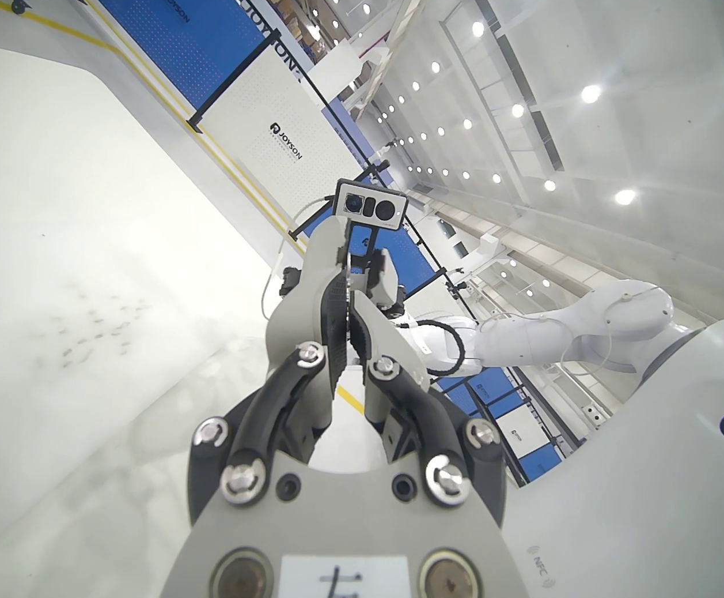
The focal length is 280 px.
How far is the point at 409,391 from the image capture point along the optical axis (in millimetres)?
83

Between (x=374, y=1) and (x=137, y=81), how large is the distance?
25.315 feet

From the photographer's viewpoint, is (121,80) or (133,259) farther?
(121,80)

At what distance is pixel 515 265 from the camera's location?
7835 mm

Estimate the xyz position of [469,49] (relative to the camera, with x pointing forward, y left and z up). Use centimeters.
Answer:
(620.8, -254.2, 589.4)

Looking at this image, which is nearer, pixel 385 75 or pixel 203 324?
pixel 203 324

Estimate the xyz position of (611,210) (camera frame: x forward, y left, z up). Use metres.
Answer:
(5.849, -5.450, 1.928)

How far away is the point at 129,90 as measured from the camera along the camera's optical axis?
1.90 meters

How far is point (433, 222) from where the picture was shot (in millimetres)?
8228

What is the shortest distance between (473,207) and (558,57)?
4.45 m

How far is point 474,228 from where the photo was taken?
27.352 ft

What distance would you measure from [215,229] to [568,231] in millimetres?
8690

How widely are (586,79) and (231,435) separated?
7.43 metres

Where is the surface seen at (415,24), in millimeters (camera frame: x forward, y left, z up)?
(6733, -1400, 7111)

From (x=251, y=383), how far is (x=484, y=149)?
9214mm

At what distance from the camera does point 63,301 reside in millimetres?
211

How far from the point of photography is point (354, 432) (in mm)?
1929

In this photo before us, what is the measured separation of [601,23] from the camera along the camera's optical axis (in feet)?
12.84

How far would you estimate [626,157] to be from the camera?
195.49 inches

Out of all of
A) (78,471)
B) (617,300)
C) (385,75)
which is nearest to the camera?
(78,471)

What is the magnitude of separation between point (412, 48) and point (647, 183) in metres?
6.68

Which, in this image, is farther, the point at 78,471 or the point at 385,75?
the point at 385,75

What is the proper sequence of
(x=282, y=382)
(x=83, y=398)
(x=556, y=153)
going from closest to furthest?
1. (x=282, y=382)
2. (x=83, y=398)
3. (x=556, y=153)
